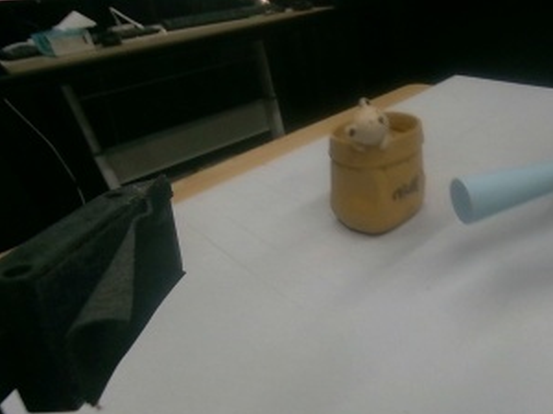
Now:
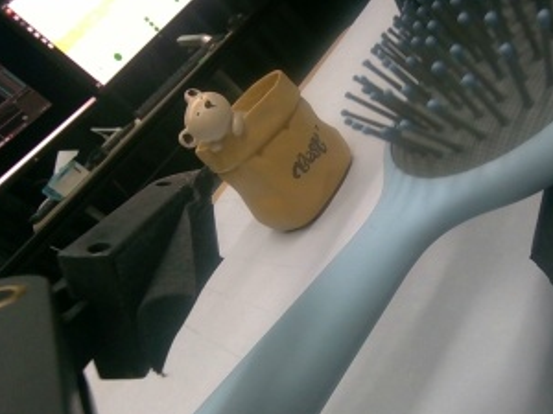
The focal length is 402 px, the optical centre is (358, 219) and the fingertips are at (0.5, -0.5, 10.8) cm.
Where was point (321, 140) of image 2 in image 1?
[418, 182]
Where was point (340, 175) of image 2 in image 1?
[412, 212]
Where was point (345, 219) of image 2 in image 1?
[411, 247]
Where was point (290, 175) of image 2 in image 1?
[390, 195]
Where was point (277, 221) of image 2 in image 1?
[355, 219]
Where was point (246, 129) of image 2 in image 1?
[387, 148]
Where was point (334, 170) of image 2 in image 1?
[413, 207]
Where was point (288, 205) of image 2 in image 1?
[374, 213]
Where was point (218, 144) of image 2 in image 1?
[363, 147]
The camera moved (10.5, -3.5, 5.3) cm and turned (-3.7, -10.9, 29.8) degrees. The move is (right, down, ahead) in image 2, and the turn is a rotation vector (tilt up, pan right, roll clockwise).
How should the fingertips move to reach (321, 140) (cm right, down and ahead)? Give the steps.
Match in image 1: (418, 182)
Lens distortion: small
With the camera's turn undone = (418, 182) rotated by (3.7, 10.9, -29.8) degrees = (462, 108)
Shift in x = 462 - 321 = 141 px
Pixels from centre = 462 - 358 = 104 px
Depth = (focal length × move right - pixels from centre × move ahead) / shift = (402 × 10.5 - 104 × 5.3) / 141 = (4221 - 551.2) / 141 = 3669.8 / 141 = 26.0 cm
Right of the camera = (x - centre x) × depth / focal length = (321 - 358) × 26.0 / 402 = -2.4 cm
Down from the camera = (y - centre y) × depth / focal length = (140 - 219) × 26.0 / 402 = -5.1 cm
Offset = (right, down, depth) - fingertips = (-2.4, -5.1, 26.0) - (0.5, -0.5, 10.8) = (-2.9, -4.6, 15.2) cm
Between the fingers? no
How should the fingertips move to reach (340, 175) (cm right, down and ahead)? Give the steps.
Match in image 1: (412, 212)
Lens distortion: small
With the camera's turn undone = (412, 212) rotated by (3.7, 10.9, -29.8) degrees = (472, 139)
Shift in x = 472 - 340 = 132 px
Pixels from centre = 472 - 358 = 114 px
Depth = (focal length × move right - pixels from centre × move ahead) / shift = (402 × 10.5 - 114 × 5.3) / 132 = (4221 - 604.2) / 132 = 3616.8 / 132 = 27.4 cm
Right of the camera = (x - centre x) × depth / focal length = (340 - 358) × 27.4 / 402 = -1.2 cm
Down from the camera = (y - centre y) × depth / focal length = (175 - 219) × 27.4 / 402 = -3.0 cm
Offset = (right, down, depth) - fingertips = (-1.2, -3.0, 27.4) - (0.5, -0.5, 10.8) = (-1.7, -2.5, 16.6) cm
Between the fingers? no
